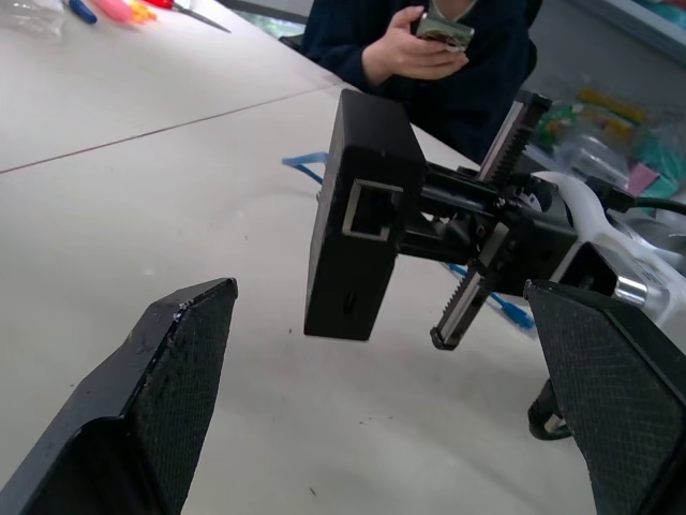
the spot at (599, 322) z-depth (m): 0.07
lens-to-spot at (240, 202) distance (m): 0.27
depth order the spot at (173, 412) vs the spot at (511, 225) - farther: spot at (511, 225)
